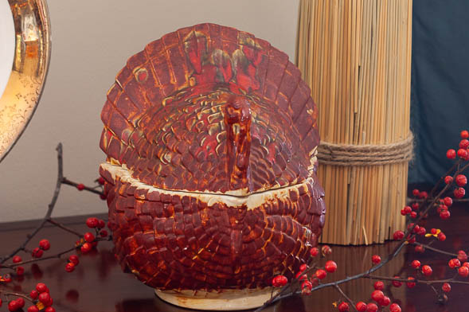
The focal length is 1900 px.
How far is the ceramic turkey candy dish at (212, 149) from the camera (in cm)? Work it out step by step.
Edge pixels: (212, 23), (212, 311)
True size ≈ 21.0 cm
Size in the image = 311 - 23 = 288 px
Depth = focal length * true size / size in the image = 1900 * 21.0 / 288 = 138.5 cm
